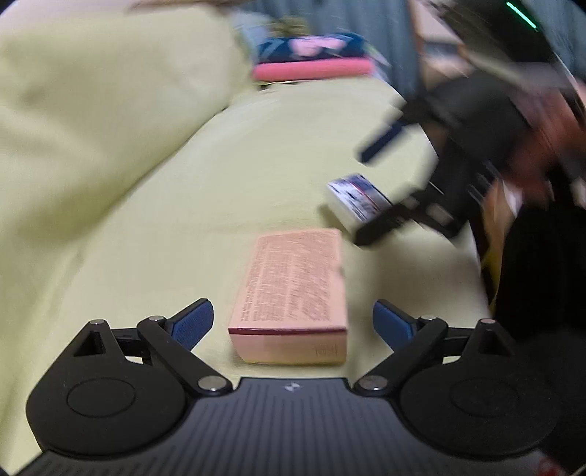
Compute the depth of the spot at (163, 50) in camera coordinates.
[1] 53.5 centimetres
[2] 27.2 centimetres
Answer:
[1]
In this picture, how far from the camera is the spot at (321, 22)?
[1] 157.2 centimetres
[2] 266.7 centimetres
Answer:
[1]
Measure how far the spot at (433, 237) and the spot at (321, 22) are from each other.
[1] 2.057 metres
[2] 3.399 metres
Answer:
[1]
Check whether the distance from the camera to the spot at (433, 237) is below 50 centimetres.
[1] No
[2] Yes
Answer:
[2]
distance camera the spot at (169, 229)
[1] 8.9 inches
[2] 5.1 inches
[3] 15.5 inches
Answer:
[3]
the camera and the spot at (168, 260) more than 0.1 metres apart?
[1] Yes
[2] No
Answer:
[1]
